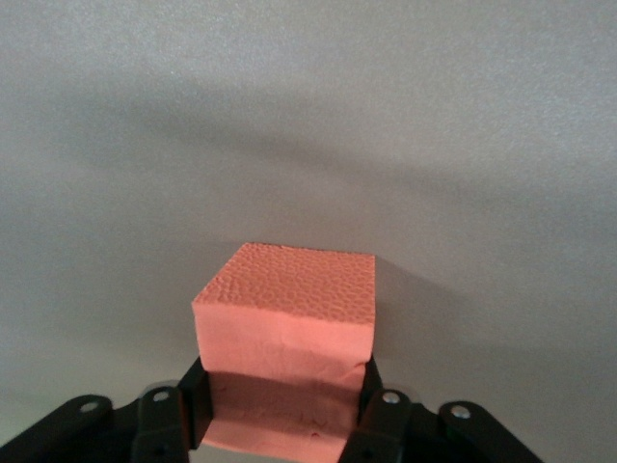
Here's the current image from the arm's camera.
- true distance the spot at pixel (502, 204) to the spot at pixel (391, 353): 8.1 cm.
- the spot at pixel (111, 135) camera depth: 16.3 cm.
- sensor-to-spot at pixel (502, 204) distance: 14.2 cm.
